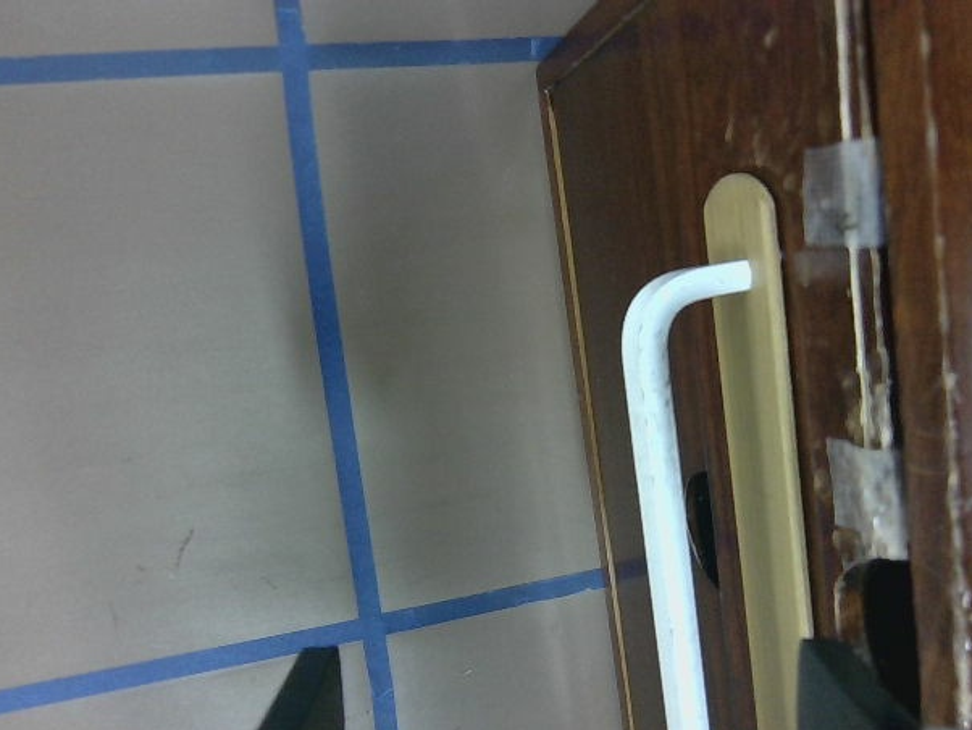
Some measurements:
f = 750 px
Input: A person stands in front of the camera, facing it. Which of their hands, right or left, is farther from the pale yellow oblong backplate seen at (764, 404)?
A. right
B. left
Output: A
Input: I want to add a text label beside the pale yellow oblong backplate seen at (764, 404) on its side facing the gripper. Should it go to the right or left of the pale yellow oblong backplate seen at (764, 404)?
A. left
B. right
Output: A
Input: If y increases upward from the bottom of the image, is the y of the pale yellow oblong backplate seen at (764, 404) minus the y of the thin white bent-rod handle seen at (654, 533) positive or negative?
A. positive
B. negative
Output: A
